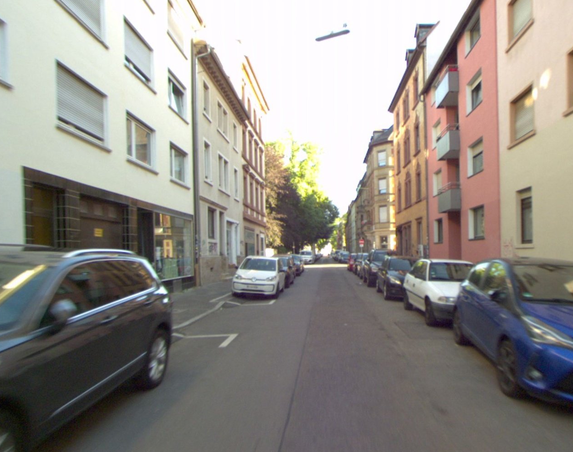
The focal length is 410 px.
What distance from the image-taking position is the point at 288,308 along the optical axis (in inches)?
491

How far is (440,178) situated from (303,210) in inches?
1610

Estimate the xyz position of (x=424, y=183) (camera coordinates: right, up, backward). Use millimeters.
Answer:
(8947, 2701, -26141)

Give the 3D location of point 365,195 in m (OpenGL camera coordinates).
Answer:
(12.79, 4.73, -65.89)

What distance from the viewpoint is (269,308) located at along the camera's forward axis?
1304cm

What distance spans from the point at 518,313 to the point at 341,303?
9.04 metres

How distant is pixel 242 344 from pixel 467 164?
1422cm

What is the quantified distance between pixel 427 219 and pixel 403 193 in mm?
8701

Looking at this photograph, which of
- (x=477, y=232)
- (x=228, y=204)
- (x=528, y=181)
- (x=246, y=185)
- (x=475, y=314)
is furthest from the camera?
(x=246, y=185)

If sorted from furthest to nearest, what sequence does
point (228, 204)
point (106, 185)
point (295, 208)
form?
point (295, 208) > point (228, 204) > point (106, 185)

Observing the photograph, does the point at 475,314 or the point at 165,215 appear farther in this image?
the point at 165,215

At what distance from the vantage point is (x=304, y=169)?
7653 cm

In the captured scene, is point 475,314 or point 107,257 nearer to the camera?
point 475,314

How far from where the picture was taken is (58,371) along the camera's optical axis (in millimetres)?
3210

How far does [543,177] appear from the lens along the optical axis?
11296 mm

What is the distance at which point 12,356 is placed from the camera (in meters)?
2.96

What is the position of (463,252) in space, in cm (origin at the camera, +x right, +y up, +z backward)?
(813, -122, -1821)

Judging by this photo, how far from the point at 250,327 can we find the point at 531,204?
9649 mm

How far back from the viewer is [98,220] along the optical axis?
1131cm

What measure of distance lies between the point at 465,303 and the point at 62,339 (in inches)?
205

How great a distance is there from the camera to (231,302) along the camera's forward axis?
14.0m

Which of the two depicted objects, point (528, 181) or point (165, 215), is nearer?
point (528, 181)

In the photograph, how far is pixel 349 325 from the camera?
9081 mm
